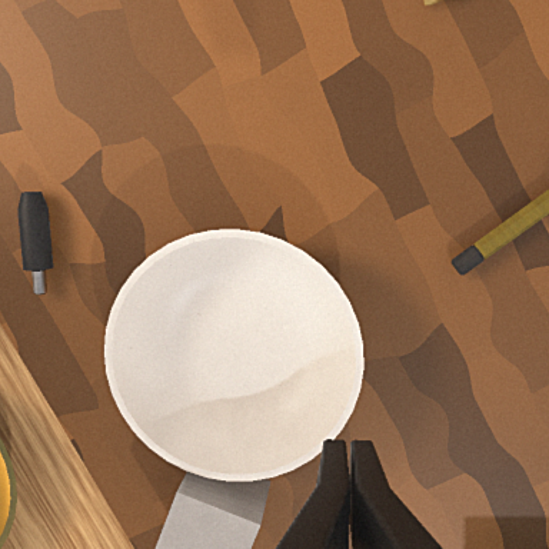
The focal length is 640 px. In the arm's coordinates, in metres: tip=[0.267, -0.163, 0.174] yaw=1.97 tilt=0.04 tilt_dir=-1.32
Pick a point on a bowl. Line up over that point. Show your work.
Bowl: at (233, 355)
Going straight down, the gripper lands at: (346, 368)
Gap right in the image ≈ -0.048 m
Gap up in the image ≈ 0.000 m
Image right, in the arm's axes = (cos(yaw), sin(yaw)) = (cos(1.97), sin(1.97)) = (-0.389, 0.921)
Image up, in the arm's axes = (-sin(yaw), cos(yaw)) = (-0.921, -0.389)
Move = gap right × image right + gap up × image up = -0.048 × (-0.389, 0.921) + 0.000 × (-0.921, -0.389) = (0.019, -0.044) m
Goal = tip + move = (0.267, -0.163) + (0.019, -0.044) = (0.286, -0.207) m
Length of the move = √(0.019² + (-0.044)²) = 0.048 m
Already lined up (within 0.02 m)? 0.048 ≥ 0.02, so no
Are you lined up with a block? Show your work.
Block: at (215, 513)
Going straight down, the gripper lands at: (346, 368)
Gap right in the image ≈ -0.050 m
Gap up in the image ≈ -0.056 m
Image right, in the arm's axes = (cos(yaw), sin(yaw)) = (cos(1.97), sin(1.97)) = (-0.389, 0.921)
Image up, in the arm's axes = (-sin(yaw), cos(yaw)) = (-0.921, -0.389)
Move = gap right × image right + gap up × image up = -0.050 × (-0.389, 0.921) + (-0.056) × (-0.921, -0.389) = (0.071, -0.024) m
Goal = tip + move = (0.267, -0.163) + (0.071, -0.024) = (0.338, -0.187) m
Length of the move = √(0.071² + (-0.024)²) = 0.075 m
Lined up (within 0.02 m)? 0.075 ≥ 0.02, so no
